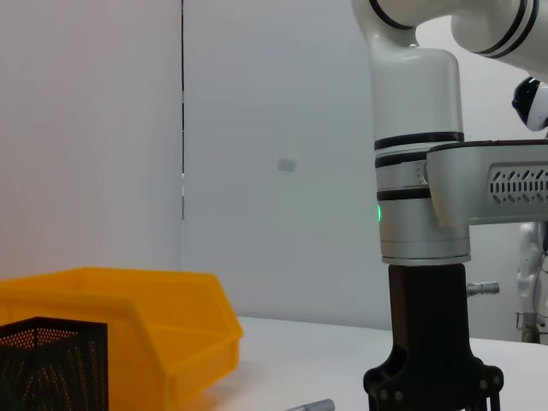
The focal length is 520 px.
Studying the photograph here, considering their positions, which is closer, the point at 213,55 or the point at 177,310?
the point at 177,310

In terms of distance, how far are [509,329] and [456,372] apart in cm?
229.2

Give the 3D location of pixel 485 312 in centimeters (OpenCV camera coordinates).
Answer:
(97.6, 47.5, 237.4)

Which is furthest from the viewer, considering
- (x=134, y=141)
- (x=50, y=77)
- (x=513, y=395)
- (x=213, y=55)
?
(x=213, y=55)

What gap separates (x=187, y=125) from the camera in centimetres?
93.5

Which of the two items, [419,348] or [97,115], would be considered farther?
[97,115]

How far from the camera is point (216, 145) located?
3.008 ft

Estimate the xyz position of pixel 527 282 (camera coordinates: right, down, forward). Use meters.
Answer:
(1.030, 0.301, 2.099)

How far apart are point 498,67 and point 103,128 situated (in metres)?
2.08

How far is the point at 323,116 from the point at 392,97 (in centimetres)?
53.6

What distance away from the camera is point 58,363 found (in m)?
0.34

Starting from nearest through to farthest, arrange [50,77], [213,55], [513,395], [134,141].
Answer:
1. [513,395]
2. [50,77]
3. [134,141]
4. [213,55]

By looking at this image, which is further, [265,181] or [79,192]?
[265,181]

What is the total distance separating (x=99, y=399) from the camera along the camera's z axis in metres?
0.38

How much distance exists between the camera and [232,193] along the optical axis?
35.68 inches

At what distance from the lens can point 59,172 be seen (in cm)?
67.0

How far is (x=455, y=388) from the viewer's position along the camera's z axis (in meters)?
0.32

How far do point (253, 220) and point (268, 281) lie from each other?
107 millimetres

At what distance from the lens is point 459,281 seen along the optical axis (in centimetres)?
31.9

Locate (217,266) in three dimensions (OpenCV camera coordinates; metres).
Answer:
(-0.090, 0.104, 0.913)

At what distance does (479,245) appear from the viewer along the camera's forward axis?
7.785 ft

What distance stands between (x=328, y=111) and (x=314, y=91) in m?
0.04

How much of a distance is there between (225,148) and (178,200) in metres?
0.13
